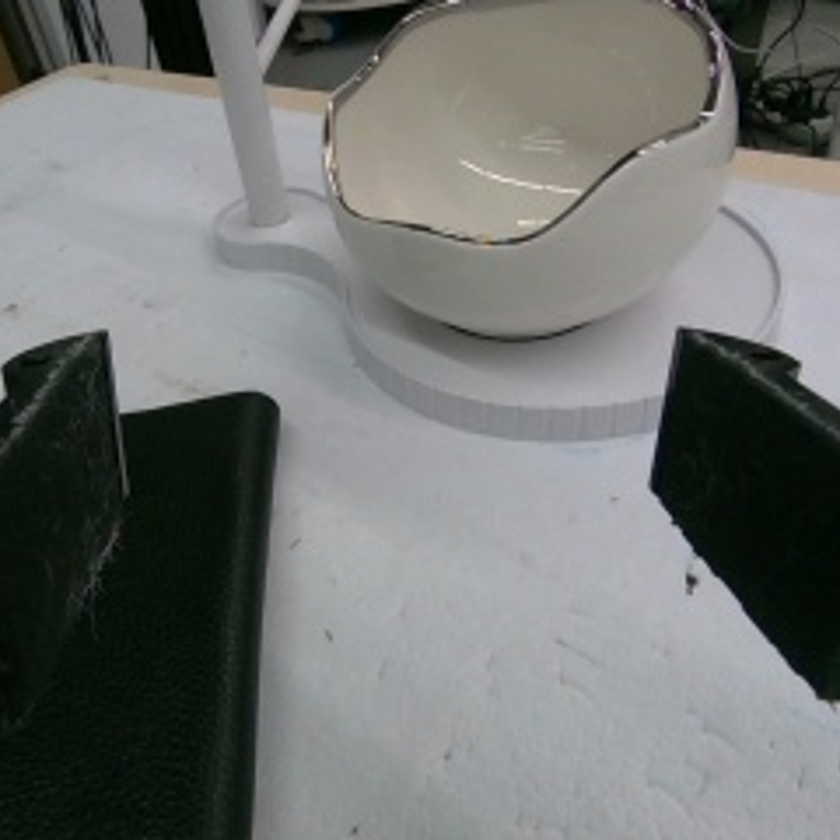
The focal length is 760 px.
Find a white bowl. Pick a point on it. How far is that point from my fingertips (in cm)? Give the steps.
Where the fingertips would meet: at (388, 463), depth ≈ 11.2 cm
White bowl: at (533, 120), depth ≈ 30.0 cm
Forward = object depth - fingertip depth = 30.0 - 11.2 = 18.8 cm
Right of the fingertips ≈ 7.3 cm
Down from the fingertips ≈ -12.5 cm
Straight-line distance = √(forward² + right² + down²) = √(18.8² + 7.3² + (-12.5)²) = 23.7 cm
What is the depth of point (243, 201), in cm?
39.5
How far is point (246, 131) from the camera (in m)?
0.342
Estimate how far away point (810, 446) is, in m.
0.078
